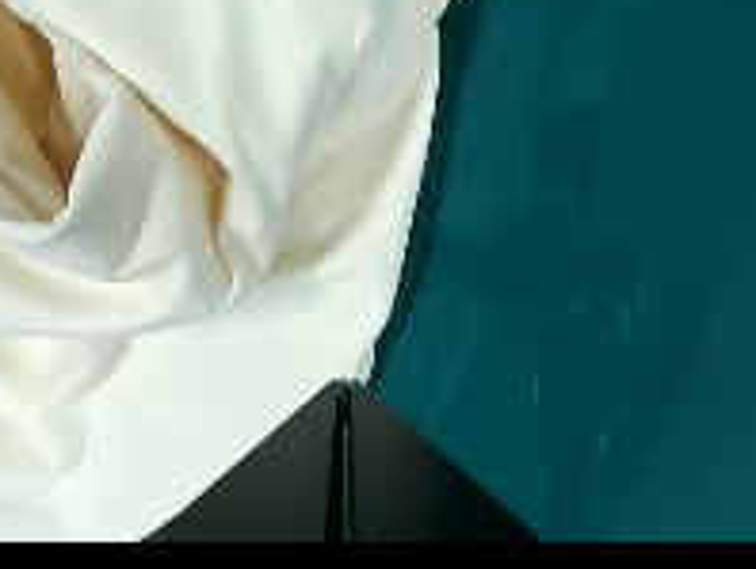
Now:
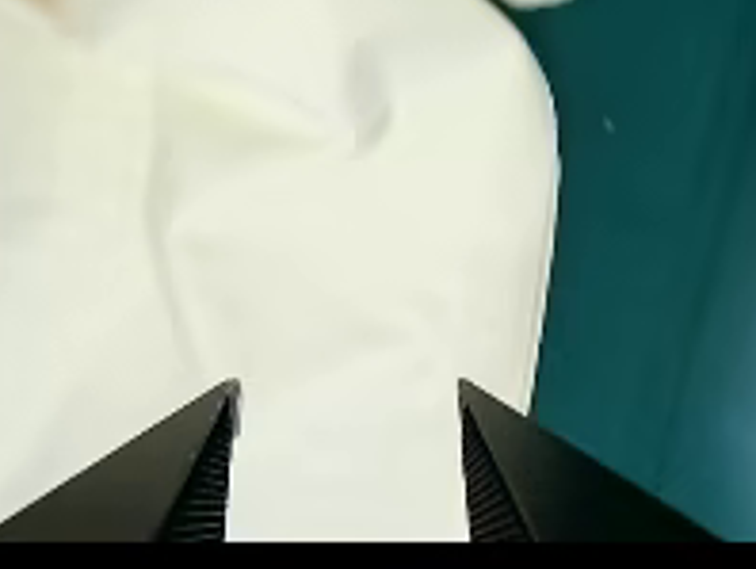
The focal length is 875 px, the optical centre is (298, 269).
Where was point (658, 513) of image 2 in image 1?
on the gripper
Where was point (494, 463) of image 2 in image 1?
on the gripper
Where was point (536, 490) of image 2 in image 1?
on the gripper
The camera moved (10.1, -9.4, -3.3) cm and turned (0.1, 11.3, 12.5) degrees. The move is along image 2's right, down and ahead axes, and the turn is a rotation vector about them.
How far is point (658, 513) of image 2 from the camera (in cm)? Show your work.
Same point in image 1: it moves with the camera, so can't triangulate
Estimated depth ≈ 11.1 cm
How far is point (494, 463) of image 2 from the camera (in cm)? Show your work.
Same point in image 1: it moves with the camera, so can't triangulate
Estimated depth ≈ 14.0 cm
